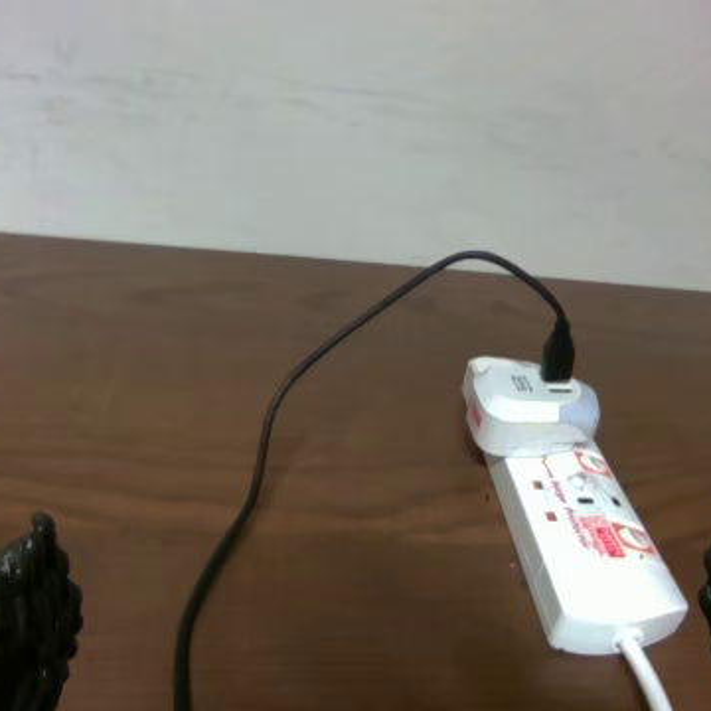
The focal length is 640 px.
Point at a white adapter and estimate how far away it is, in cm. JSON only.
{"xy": [609, 599], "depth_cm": 27.5}
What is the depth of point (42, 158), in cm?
55.3
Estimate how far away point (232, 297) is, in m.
0.523
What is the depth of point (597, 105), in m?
0.561
